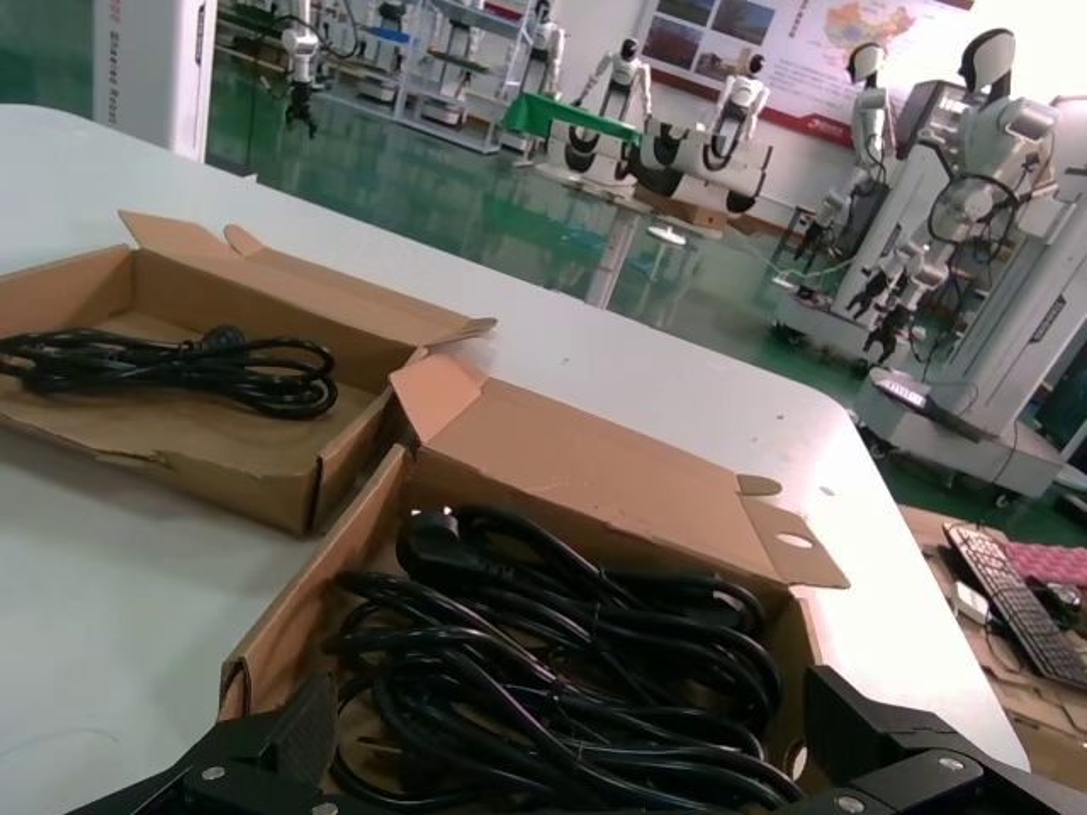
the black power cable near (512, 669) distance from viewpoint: 28.8 centimeters
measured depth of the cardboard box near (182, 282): 50.3 centimeters
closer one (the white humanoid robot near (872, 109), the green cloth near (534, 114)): the white humanoid robot
